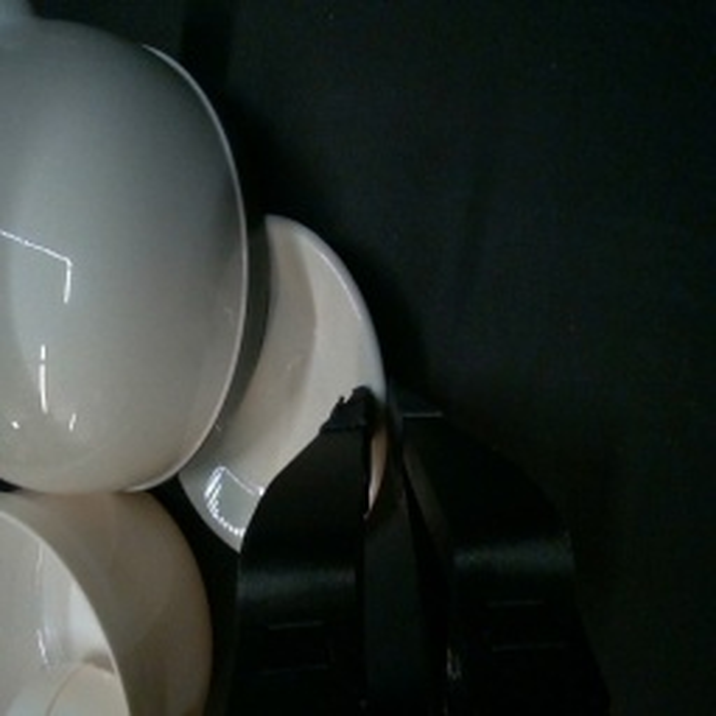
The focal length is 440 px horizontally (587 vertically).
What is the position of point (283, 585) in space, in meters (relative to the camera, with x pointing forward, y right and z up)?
(0.070, -0.012, -0.028)

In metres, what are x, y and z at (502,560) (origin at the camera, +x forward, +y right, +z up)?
(0.071, 0.023, -0.025)

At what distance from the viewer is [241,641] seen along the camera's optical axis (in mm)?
69

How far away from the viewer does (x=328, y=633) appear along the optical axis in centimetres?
7.0

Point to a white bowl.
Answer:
(99, 253)

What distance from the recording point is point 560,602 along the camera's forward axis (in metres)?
0.070

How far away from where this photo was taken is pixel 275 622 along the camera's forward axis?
0.070m

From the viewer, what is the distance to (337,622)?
7.0 centimetres

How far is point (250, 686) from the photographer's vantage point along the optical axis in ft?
0.212

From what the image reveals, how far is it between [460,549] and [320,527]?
0.077ft

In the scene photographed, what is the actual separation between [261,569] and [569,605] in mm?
50

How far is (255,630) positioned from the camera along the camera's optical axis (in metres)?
0.070

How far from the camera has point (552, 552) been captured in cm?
7.1

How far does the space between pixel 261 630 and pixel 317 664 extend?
0.40 inches
